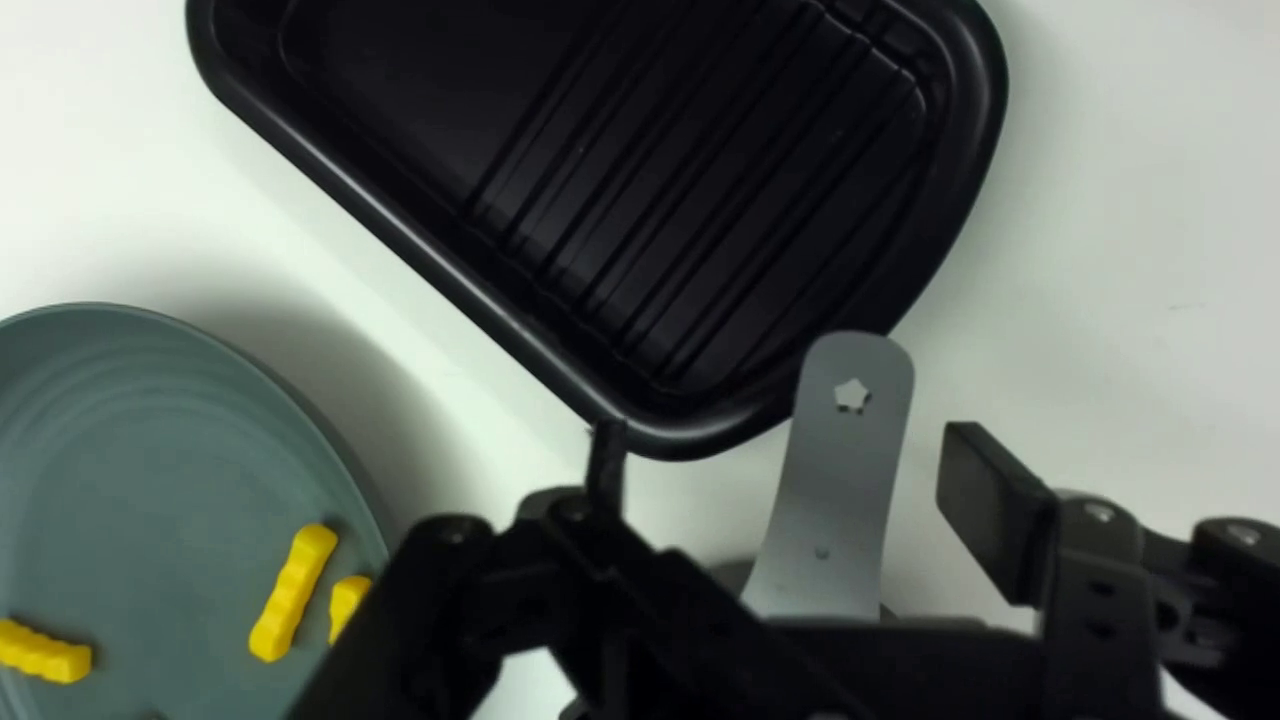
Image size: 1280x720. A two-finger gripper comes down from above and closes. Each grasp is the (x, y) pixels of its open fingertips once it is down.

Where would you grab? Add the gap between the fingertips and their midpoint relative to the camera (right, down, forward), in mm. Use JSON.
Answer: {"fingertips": [[278, 668], [333, 496]], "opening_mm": 75, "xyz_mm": [-128, 85, 279]}

